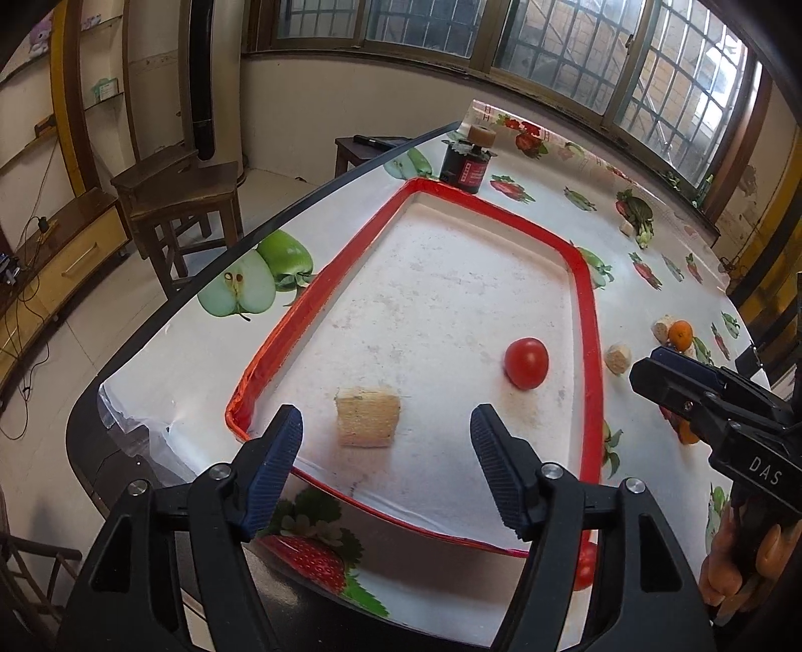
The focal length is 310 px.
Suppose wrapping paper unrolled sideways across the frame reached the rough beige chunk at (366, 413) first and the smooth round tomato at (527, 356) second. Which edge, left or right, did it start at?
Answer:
left
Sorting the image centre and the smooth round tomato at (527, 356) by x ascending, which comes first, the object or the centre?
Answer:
the centre
